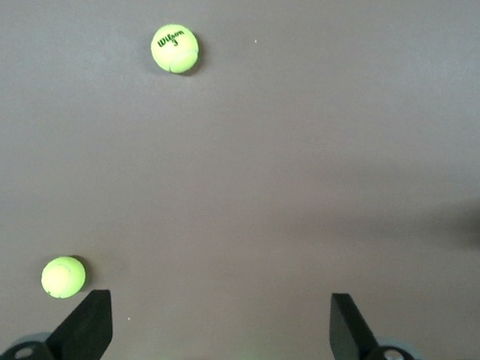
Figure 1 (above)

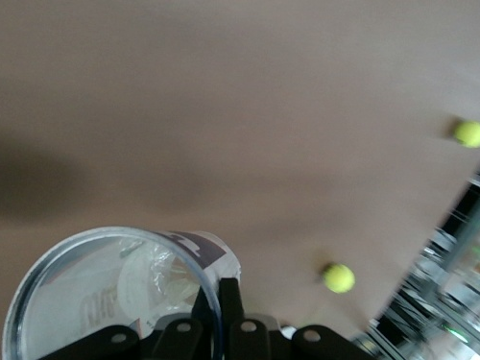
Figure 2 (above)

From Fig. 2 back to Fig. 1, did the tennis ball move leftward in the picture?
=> Yes
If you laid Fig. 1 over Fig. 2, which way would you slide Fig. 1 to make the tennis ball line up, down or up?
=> Down
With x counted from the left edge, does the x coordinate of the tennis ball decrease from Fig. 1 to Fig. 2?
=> No
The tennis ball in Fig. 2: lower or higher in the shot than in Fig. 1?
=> Lower
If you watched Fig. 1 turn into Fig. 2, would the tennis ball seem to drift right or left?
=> Right
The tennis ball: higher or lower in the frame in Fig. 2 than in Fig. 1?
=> Lower
